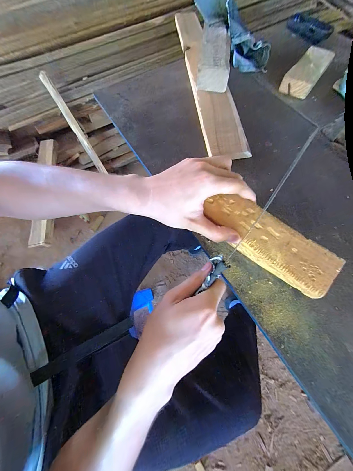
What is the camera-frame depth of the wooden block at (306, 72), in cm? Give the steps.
Edge pixels: (322, 48), (288, 95)
Real size parallel to the image plane ~ 12.4 cm
Apparent size = sqrt((322 - 288)**2 + (95 - 48)**2) = 58 px
Focal length ~ 180 px
Distance = focal length * real size / apparent size = 180 * 12.4 / 58 = 38.5 cm
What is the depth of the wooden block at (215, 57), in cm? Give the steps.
Edge pixels: (219, 21), (211, 92)
Real size parallel to the image plane ~ 14.7 cm
Apparent size = sqrt((219 - 211)**2 + (92 - 21)**2) = 71 px
Distance = focal length * real size / apparent size = 180 * 14.7 / 71 = 37.3 cm
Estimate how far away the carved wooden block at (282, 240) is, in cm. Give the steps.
Edge pixels: (205, 201), (333, 283)
Real size parallel to the image plane ~ 19.0 cm
Apparent size = sqrt((333 - 205)**2 + (283 - 201)**2) = 152 px
Distance = focal length * real size / apparent size = 180 * 19.0 / 152 = 22.5 cm
